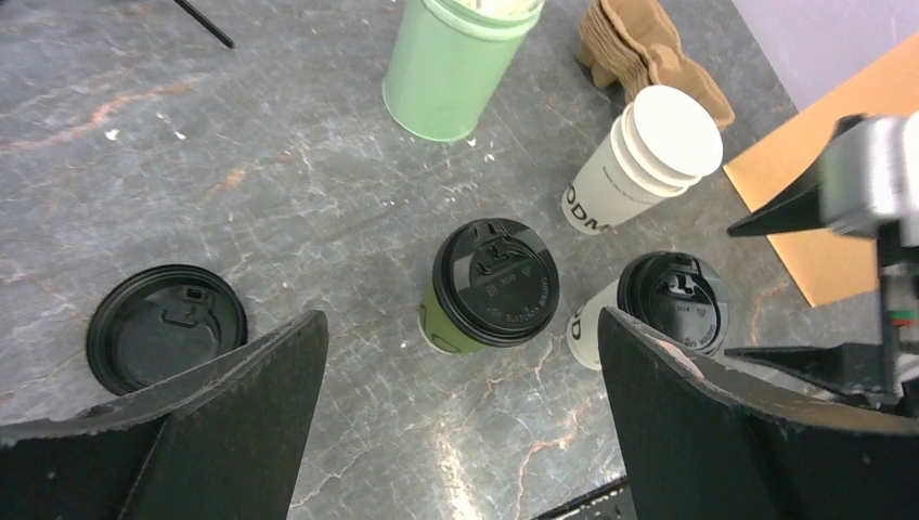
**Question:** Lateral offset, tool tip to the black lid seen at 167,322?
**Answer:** 7.9 inches left.

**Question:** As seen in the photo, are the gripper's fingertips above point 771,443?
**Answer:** Yes.

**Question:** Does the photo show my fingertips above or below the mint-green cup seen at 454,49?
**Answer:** Below.

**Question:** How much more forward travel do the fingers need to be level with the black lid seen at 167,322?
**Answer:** Around 3.5 inches.

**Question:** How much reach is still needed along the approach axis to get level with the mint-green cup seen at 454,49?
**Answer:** Around 11.3 inches.

